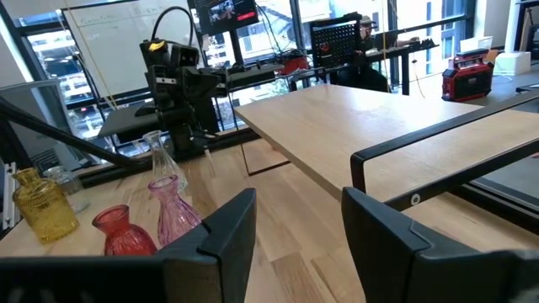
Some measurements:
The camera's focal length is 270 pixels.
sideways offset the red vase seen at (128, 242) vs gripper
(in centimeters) 17.0 centimeters to the left
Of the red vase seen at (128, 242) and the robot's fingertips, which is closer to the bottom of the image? the red vase seen at (128, 242)
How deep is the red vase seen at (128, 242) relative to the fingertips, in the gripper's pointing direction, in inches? 5.7 inches
